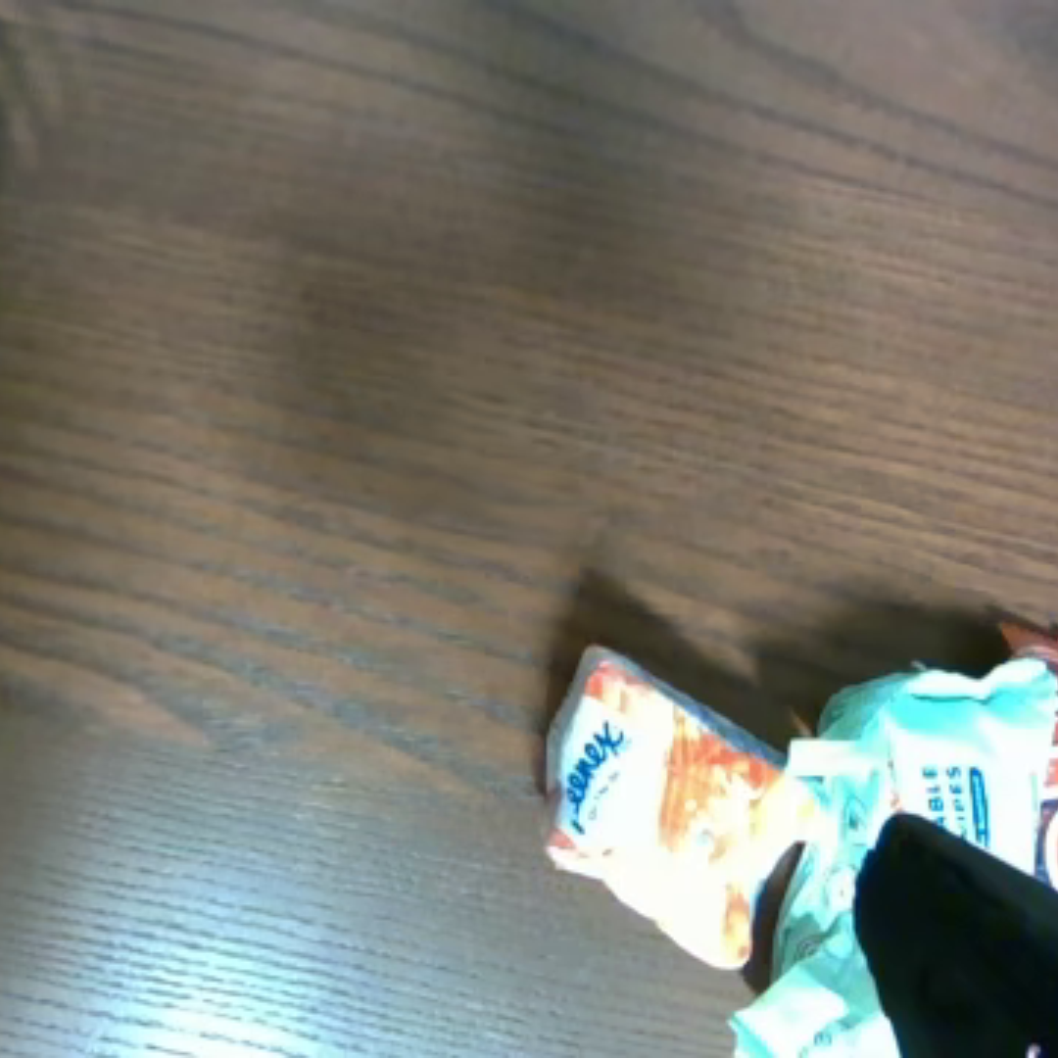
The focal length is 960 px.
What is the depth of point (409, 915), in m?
0.252
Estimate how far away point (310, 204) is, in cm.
27.2
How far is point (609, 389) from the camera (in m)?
0.268
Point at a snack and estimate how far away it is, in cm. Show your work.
Pixel: (680, 809)
Endpoints: (549, 740), (768, 873)
Apparent size = sqrt((768 - 549)**2 + (873 - 740)**2) = 256 px
True size ~ 5.7 cm
Distance from the camera = focal length * true size / apparent size = 960 * 5.7 / 256 = 21.4 cm
